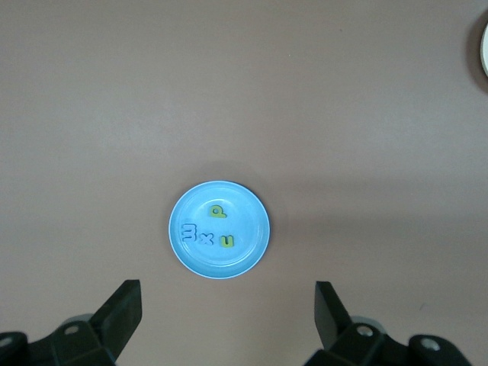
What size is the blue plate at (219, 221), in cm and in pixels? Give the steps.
Actual size ≈ 20.0 cm
Edges: (168, 229), (269, 229)
Size in the image = 269 - 168 = 101 px
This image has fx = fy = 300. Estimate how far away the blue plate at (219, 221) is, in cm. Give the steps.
Distance = focal length * actual size / size in the image = 300 * 20.0 / 101 = 59.4 cm
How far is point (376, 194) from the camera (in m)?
0.610
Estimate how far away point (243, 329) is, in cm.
63.4
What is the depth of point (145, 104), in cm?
58.2
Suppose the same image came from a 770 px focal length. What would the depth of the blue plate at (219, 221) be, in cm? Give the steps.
Distance = focal length * actual size / size in the image = 770 * 20.0 / 101 = 152.5 cm
